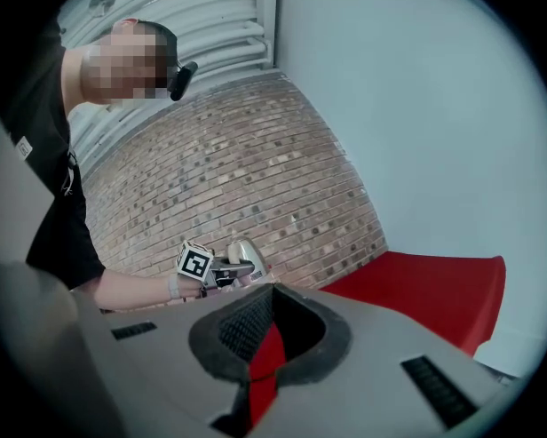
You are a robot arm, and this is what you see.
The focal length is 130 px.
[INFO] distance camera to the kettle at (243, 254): 43.6 cm
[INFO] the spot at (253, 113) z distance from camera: 80.9 cm
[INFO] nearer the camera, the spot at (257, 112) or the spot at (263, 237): the spot at (263, 237)
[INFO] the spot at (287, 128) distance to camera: 79.6 cm
